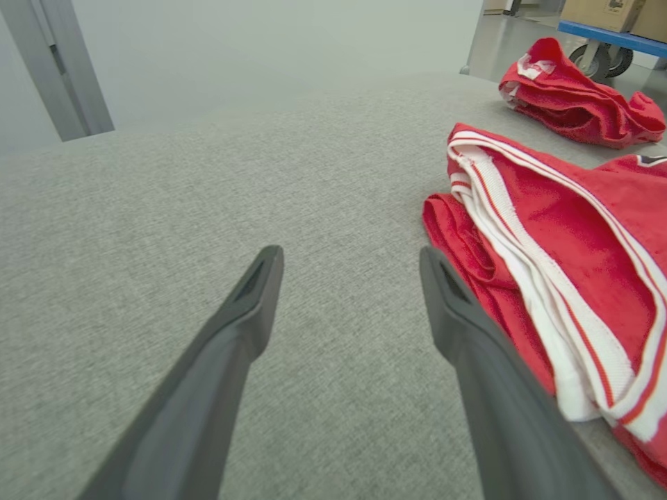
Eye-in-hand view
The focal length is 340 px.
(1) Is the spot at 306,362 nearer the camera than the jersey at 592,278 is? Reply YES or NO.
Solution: YES
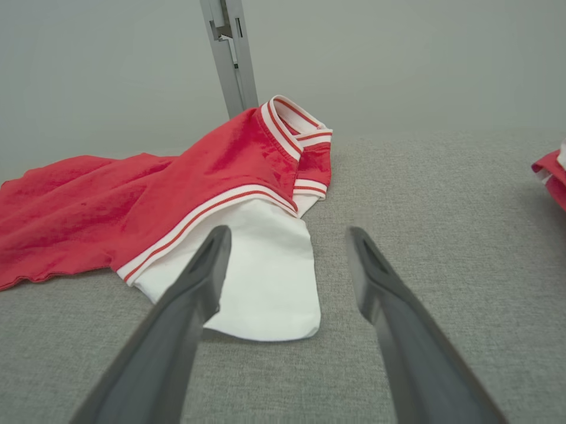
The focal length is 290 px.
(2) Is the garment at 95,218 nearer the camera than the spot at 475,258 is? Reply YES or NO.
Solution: NO
